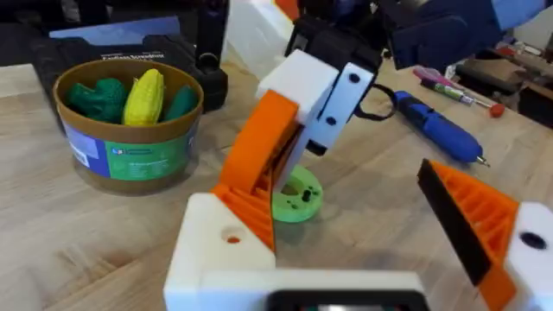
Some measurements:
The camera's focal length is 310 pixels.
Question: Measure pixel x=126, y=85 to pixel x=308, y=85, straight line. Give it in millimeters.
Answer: approx 275 mm

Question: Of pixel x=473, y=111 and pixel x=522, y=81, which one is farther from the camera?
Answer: My answer is pixel x=522, y=81.

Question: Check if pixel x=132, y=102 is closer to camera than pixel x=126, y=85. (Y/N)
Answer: Y

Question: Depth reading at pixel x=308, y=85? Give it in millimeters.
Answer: It's about 177 mm away.

